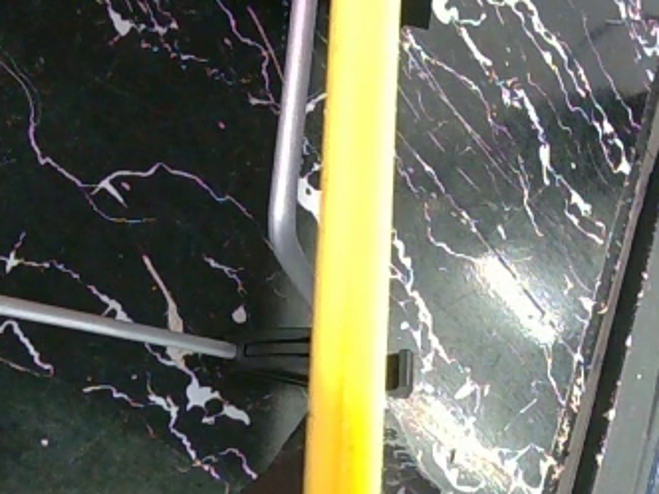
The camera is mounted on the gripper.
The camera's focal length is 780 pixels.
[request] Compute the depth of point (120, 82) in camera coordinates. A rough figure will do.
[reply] 24 centimeters
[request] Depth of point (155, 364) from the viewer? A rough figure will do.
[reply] 24 centimeters
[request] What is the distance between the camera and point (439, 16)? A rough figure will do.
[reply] 37 centimeters
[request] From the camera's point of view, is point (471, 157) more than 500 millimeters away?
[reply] no
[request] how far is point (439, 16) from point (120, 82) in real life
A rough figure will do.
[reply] 18 centimeters
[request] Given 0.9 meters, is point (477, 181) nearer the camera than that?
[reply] yes
